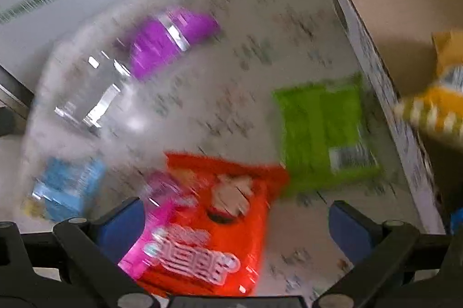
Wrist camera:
Scanning the image left to right, which of the orange-red packet located at 209,248 or the green packet located at 326,151 would the arm reach last?
=> the green packet
When shrinking the frame from the right edge only, which survives the crop longest, the green packet located at 326,151 or the orange-red packet located at 209,248?
=> the orange-red packet
Discarding the one that sits lower in the picture, which of the green packet located at 326,151 or the orange-red packet located at 209,248 is kept?
=> the green packet
